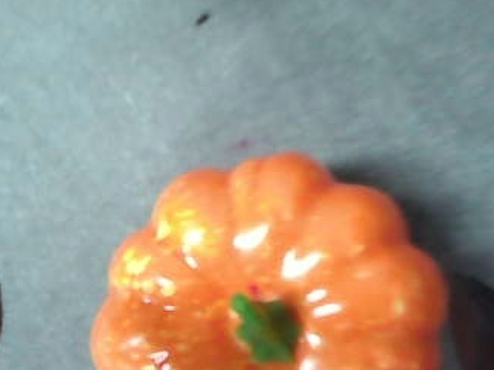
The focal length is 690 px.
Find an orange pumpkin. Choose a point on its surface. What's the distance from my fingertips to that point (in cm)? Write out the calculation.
Where the fingertips would meet: pixel (229, 298), depth ≈ 12.3 cm
Orange pumpkin: pixel (264, 341), depth ≈ 13.9 cm
Forward = object depth − fingertip depth = 13.9 − 12.3 = 1.6 cm
Right of the fingertips ≈ 0.7 cm
Down from the fingertips ≈ 1.3 cm
Total distance = √(forward² + right² + down²) = √(1.6² + 0.7² + 1.3²) = 2.2 cm
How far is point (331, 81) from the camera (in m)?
0.205
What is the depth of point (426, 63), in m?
0.202
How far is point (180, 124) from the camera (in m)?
0.211
